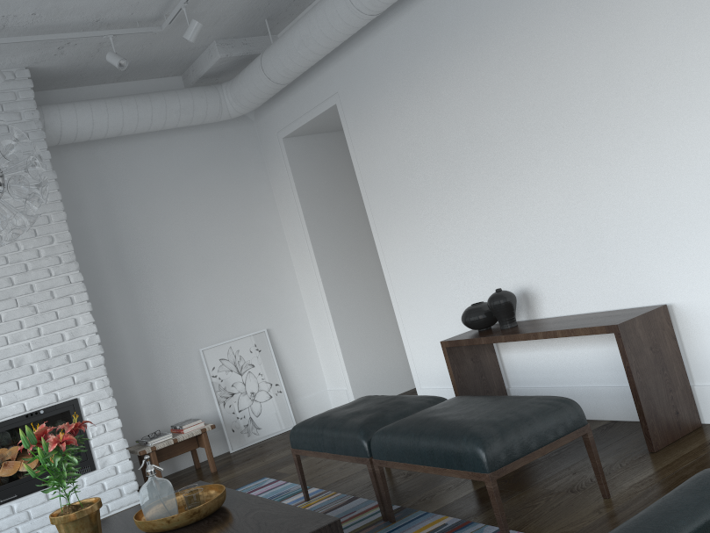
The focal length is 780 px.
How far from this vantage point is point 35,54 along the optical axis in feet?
17.4

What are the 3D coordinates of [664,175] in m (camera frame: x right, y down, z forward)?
(1.49, -0.44, 3.80)

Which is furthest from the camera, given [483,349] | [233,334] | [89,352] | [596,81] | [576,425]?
[233,334]

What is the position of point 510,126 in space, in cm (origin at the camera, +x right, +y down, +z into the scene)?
(90, -82, 453)

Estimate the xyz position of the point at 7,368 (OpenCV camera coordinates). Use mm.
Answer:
(-2325, 682, 5149)

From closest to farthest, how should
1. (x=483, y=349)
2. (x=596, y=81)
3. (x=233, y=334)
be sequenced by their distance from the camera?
(x=596, y=81) < (x=483, y=349) < (x=233, y=334)

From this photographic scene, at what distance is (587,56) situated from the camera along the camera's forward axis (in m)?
3.99

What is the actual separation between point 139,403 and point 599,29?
4.35 meters

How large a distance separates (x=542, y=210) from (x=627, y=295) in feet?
2.22

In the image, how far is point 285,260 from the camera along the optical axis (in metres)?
7.03

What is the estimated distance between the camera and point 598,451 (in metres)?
3.94

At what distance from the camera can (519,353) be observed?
16.1 feet

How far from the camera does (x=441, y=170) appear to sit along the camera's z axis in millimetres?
5115

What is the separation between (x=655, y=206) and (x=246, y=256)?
12.6 feet

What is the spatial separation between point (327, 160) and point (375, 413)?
3439mm

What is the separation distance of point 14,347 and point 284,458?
2.03m

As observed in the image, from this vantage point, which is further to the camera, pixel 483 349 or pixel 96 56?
pixel 96 56

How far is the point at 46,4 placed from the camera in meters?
4.58

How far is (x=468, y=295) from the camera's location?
5.19m

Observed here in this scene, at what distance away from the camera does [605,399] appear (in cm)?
442

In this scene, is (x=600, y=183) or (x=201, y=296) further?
(x=201, y=296)

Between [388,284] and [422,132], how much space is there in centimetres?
128

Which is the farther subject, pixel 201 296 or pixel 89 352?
pixel 201 296
